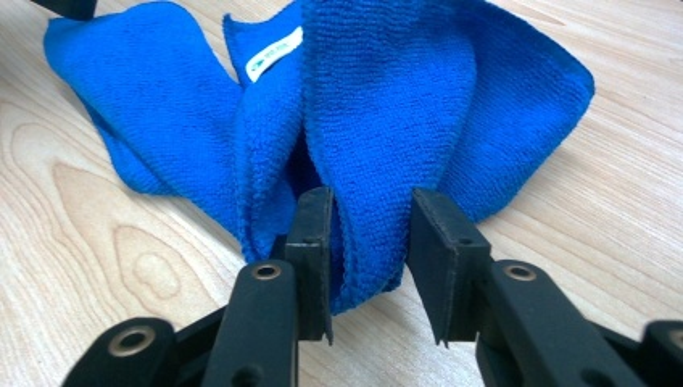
| depth reading for point (23, 239) | 14.9 cm |
| point (476, 295) camera range | 7.1 cm |
| depth reading for point (63, 189) | 16.3 cm |
| camera range to point (643, 165) | 16.5 cm |
| farther object (point (385, 250) | point (293, 197)) | point (293, 197) |
| point (36, 329) depth estimate | 12.8 cm |
| dist point (293, 197) to point (476, 295) | 7.5 cm |
